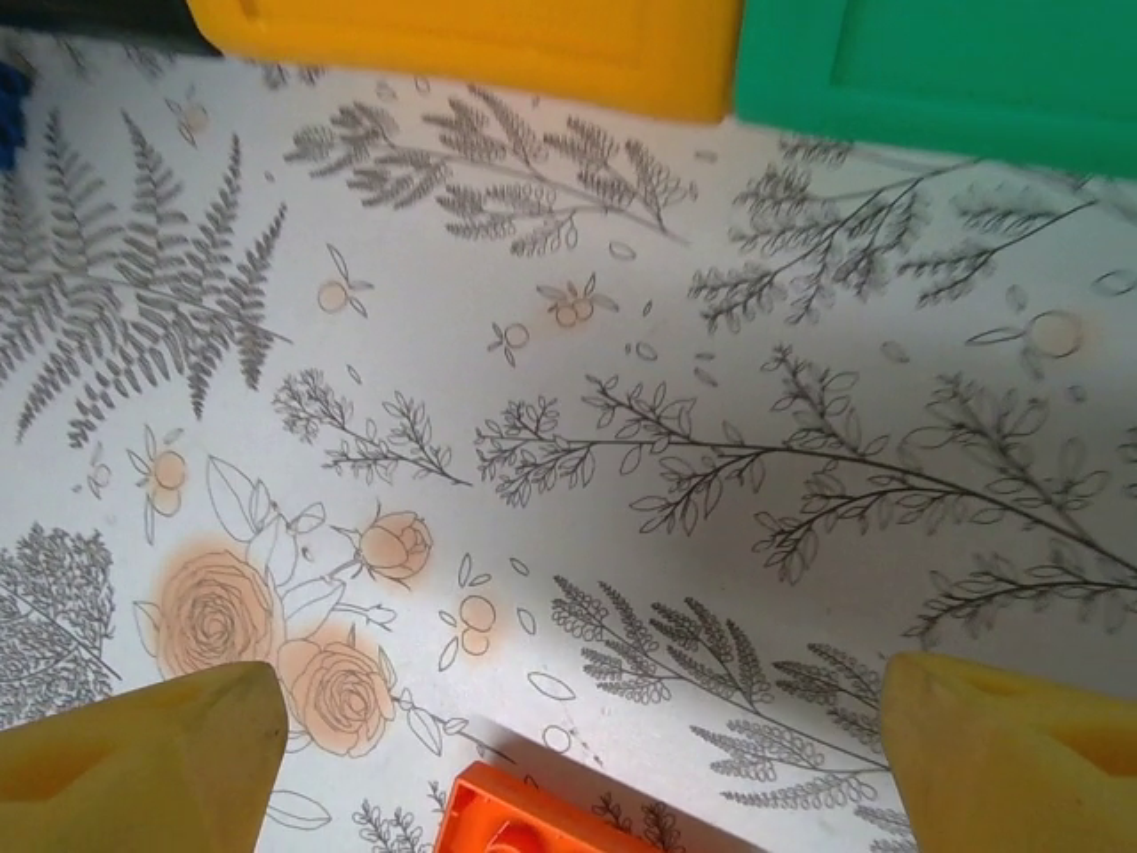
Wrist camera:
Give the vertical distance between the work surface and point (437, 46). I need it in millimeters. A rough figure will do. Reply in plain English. It's 33 millimetres up.
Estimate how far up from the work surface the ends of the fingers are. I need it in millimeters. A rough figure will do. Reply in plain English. The drop is 56 millimetres.
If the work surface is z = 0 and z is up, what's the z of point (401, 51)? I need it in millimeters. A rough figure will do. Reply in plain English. Its height is 32 millimetres.
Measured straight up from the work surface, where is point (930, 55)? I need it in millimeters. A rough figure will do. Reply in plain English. Its height is 39 millimetres.
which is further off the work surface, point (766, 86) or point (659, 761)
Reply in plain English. Point (766, 86) is higher.
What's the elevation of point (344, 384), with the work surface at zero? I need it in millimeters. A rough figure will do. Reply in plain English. Its height is 0 millimetres.
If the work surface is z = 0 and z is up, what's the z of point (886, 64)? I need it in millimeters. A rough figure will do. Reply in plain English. It's 38 millimetres up.
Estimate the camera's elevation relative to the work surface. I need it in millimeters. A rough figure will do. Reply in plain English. It's 148 millimetres up.
